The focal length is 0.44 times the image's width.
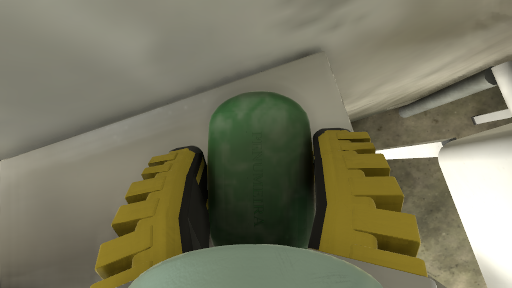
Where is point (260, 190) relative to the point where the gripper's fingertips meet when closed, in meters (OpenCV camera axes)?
(0.001, 0.006, -0.011)

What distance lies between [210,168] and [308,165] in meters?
0.05

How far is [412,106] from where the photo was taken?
2.879ft

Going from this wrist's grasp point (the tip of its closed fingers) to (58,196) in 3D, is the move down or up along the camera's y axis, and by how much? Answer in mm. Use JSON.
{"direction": "down", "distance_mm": 27}

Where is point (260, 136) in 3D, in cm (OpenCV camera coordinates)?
(0.2, -0.3, 10.8)

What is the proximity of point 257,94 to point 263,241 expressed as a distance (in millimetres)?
68

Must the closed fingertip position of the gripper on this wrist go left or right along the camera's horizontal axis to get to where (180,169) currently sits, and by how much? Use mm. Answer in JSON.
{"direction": "left", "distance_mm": 35}

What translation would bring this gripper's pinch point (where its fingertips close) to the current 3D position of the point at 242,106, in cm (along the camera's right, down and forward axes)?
(-0.8, -3.3, -0.7)

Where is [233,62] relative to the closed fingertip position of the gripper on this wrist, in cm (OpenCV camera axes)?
(-1.7, -7.1, 4.4)

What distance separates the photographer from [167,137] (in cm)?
18.2

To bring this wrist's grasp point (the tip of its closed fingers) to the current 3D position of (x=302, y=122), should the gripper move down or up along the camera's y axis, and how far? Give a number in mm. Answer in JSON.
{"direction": "up", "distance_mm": 26}

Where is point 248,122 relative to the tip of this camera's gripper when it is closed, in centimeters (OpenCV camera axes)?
(-0.5, -2.5, -0.8)

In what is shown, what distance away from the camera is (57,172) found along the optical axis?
0.623 ft

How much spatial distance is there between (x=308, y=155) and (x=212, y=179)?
47mm

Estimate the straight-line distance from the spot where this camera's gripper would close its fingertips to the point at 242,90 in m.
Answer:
0.08

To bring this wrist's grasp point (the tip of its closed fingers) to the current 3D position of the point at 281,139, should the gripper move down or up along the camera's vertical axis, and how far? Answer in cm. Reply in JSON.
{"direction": "up", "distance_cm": 1.7}

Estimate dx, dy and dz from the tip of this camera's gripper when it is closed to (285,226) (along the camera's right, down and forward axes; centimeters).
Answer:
(1.2, 2.2, -1.2)

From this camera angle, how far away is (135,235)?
7.3cm

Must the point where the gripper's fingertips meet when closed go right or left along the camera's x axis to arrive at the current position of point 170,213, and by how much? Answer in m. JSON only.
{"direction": "left", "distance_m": 0.031}

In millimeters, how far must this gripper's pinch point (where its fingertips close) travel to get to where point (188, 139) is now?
85
